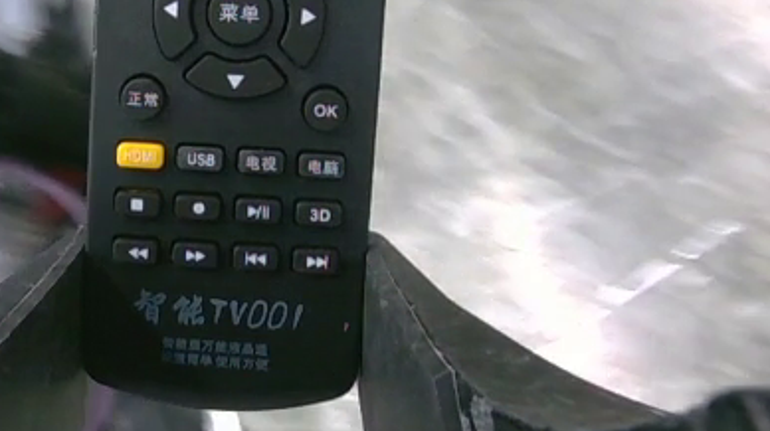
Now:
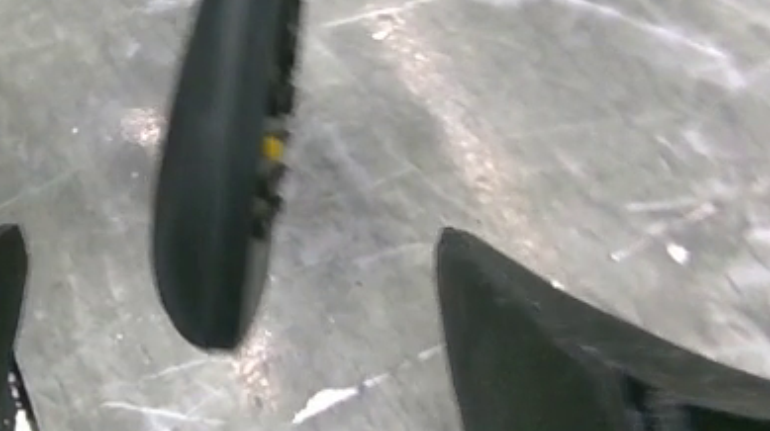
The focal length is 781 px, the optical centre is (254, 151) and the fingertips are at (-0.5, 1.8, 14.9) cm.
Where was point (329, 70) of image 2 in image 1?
[463, 33]
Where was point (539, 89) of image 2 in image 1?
[693, 0]
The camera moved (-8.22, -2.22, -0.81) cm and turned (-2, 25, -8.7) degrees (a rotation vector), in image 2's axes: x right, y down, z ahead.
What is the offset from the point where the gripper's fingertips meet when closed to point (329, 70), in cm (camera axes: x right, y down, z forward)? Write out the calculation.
In image 1: (463, 33)
Lens distortion: small
With the camera's turn undone = (463, 33) rotated by (2, -25, 8.7) degrees = (135, 14)
Shift in x = 135 - 329 = -194 px
Pixels from centre = 135 - 254 = -119 px
Depth = (focal length * move right - pixels from centre * move ahead) / shift = (781 * (-8.22) - (-119) * (-0.81)) / (-194) = (-6419.82 - 96.39) / (-194) = -6516.21 / (-194) = 33.6 cm
Right of the camera = (x - centre x) * depth / focal length = (329 - 254) * 33.6 / 781 = 3.2 cm
Down from the camera = (y - centre y) * depth / focal length = (70 - 151) * 33.6 / 781 = -3.5 cm
Offset = (right, down, depth) - fingertips = (3.2, -3.5, 33.6) - (-0.5, 1.8, 14.9) = (3.7, -5.3, 18.7) cm
Between the fingers? no
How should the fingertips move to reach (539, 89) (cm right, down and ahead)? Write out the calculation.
In image 1: (693, 0)
Lens distortion: small
With the camera's turn undone = (693, 0) rotated by (2, -25, 8.7) degrees = (332, 29)
Shift in x = 332 - 539 = -207 px
Pixels from centre = 332 - 254 = 78 px
Depth = (focal length * move right - pixels from centre * move ahead) / shift = (781 * (-8.22) - 78 * (-0.81)) / (-207) = (-6419.82 - (-63.18)) / (-207) = -6356.64 / (-207) = 30.7 cm
Right of the camera = (x - centre x) * depth / focal length = (539 - 254) * 30.7 / 781 = 11.2 cm
Down from the camera = (y - centre y) * depth / focal length = (89 - 151) * 30.7 / 781 = -2.4 cm
Offset = (right, down, depth) - fingertips = (11.2, -2.4, 30.7) - (-0.5, 1.8, 14.9) = (11.7, -4.2, 15.8) cm
Between the fingers? no
